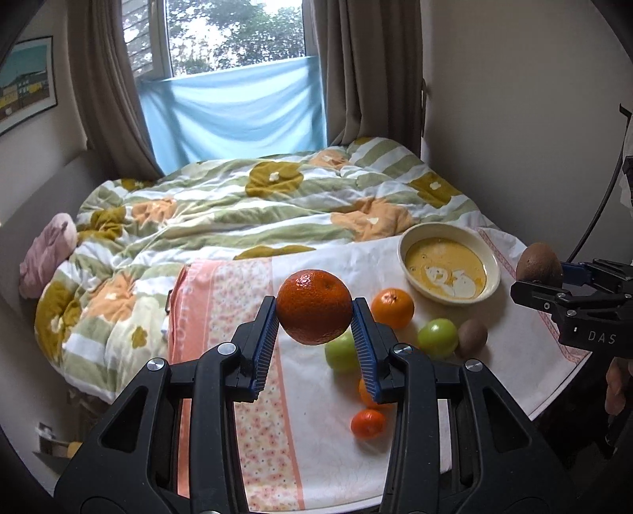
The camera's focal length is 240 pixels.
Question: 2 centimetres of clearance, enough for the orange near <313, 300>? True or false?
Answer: false

